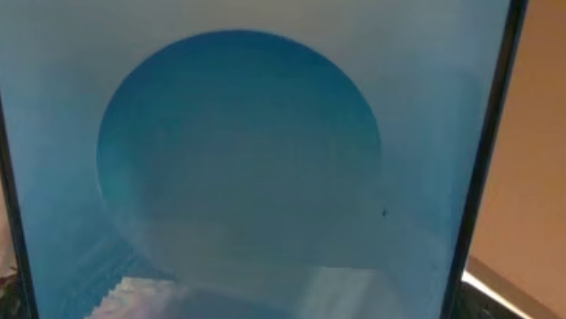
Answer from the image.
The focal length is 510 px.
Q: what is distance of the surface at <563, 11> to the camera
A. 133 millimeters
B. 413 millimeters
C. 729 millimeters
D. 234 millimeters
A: C
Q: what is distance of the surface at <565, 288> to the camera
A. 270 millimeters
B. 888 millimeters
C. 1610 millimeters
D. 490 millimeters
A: B
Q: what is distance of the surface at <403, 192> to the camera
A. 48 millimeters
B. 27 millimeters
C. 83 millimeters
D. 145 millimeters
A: C
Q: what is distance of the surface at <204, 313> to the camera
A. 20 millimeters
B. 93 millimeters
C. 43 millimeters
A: B
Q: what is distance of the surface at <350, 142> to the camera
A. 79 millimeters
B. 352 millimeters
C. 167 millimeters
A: A
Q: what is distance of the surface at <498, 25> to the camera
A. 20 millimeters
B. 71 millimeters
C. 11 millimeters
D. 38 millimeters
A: B
